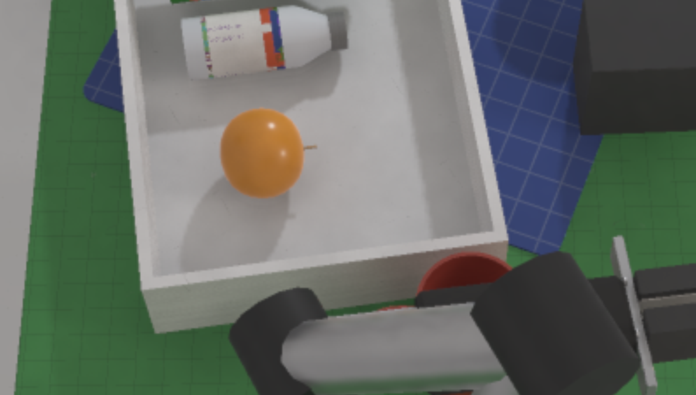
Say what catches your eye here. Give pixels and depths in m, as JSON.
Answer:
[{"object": "box", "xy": [644, 64], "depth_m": 1.254}, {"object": "bottle", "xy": [260, 41], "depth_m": 1.331}]

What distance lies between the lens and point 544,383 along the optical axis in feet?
2.444

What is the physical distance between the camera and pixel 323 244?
50.98 inches

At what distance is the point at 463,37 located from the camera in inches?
50.94

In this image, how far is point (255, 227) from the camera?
1304mm

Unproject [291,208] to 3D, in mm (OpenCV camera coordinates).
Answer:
(-43, 8, 1311)

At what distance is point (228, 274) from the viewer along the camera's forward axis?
1.205m

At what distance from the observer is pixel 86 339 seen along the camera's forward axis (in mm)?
1267

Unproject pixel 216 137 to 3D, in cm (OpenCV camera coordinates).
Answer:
(-10.2, -4.6, 134.2)

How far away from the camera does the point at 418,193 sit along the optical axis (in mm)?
1313

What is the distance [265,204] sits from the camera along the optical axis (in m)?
1.313
